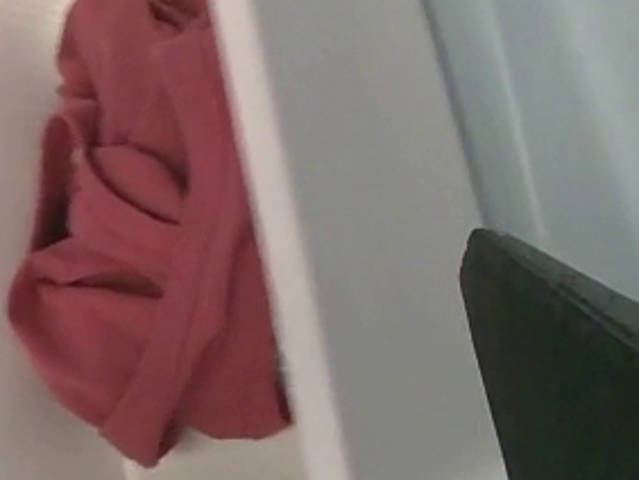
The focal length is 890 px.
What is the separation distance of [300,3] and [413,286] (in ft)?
0.317

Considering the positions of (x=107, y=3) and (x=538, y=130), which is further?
(x=107, y=3)

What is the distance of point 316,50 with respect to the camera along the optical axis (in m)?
0.273

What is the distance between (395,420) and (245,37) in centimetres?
11.5

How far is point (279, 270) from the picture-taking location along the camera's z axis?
0.228 metres

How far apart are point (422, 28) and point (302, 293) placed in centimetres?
17.6

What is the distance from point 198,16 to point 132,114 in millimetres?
62

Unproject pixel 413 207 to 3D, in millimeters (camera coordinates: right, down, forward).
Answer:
(31, -12, 305)

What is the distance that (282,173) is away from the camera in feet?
0.754

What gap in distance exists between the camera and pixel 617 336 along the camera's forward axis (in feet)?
0.341

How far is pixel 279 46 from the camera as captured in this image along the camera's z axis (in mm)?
250

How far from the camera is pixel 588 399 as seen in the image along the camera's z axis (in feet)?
0.363

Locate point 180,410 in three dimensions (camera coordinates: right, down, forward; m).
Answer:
(-0.062, 0.075, 0.394)

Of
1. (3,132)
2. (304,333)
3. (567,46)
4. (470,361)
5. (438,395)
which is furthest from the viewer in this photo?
(3,132)

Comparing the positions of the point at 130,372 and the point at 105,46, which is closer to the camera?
the point at 130,372

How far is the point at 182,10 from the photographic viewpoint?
438mm

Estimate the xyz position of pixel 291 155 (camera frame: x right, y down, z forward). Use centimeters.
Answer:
(-0.8, -2.3, 23.6)

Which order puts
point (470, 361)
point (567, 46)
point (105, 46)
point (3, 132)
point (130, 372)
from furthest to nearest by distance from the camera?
point (3, 132)
point (105, 46)
point (130, 372)
point (567, 46)
point (470, 361)

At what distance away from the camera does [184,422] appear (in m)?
0.397

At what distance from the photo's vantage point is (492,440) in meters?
0.323

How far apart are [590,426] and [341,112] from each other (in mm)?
178

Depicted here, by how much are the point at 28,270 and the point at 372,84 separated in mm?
208

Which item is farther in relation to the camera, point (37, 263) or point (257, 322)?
point (37, 263)
